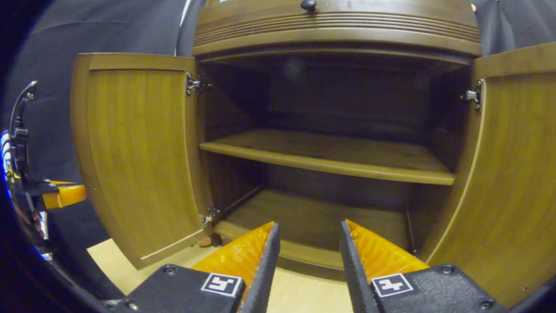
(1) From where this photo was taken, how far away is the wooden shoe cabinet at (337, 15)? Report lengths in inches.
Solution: Somewhere near 9.5 inches.
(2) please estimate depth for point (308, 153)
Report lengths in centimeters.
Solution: Roughly 40.9 centimeters.
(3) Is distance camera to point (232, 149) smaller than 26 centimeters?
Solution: nope
